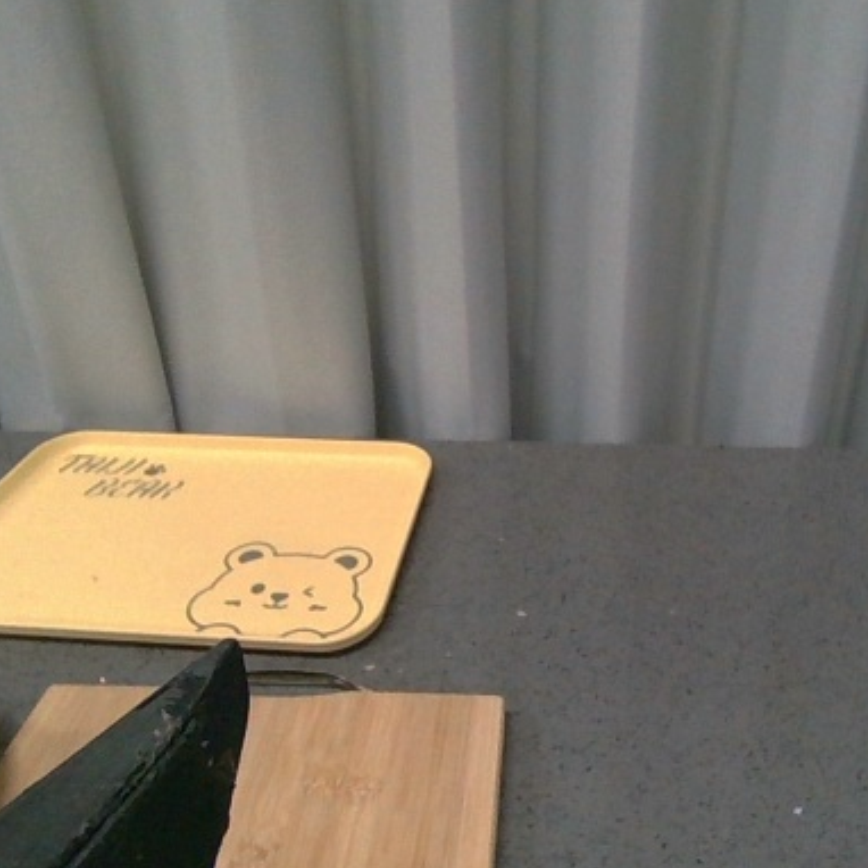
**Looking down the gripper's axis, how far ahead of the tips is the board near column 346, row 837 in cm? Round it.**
Depth-wise, along the approach, the board lies in front of the fingers by 18 cm.

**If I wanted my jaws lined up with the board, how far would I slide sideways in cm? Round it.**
Lining my fingers up with the board takes a sideways move of 9 cm left.

